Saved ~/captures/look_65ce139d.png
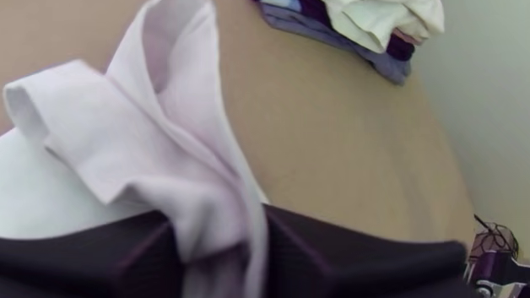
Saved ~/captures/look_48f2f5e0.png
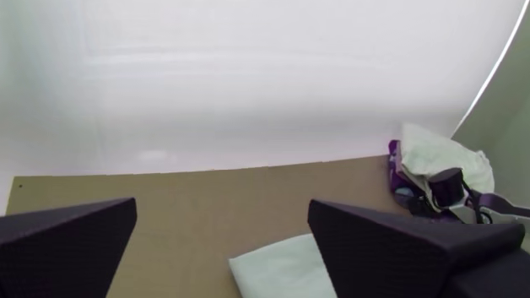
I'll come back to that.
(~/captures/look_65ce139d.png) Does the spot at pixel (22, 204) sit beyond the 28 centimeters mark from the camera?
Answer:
no
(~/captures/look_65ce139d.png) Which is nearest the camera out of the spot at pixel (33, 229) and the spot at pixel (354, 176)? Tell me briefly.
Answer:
The spot at pixel (33, 229) is closest.
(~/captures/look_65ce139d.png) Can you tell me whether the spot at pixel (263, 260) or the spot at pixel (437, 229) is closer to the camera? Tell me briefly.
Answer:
It's the spot at pixel (263, 260).
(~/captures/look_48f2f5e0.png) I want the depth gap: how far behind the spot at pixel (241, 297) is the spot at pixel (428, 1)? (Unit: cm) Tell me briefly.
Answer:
That's about 8.0 centimeters.
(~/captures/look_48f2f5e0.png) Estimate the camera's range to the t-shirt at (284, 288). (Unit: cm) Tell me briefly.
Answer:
Close to 44.8 centimeters.
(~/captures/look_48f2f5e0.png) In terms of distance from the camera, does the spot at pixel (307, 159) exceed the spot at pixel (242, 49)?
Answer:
yes
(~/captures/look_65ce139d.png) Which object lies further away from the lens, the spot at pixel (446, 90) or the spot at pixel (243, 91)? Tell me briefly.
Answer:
The spot at pixel (446, 90) lies farther out.
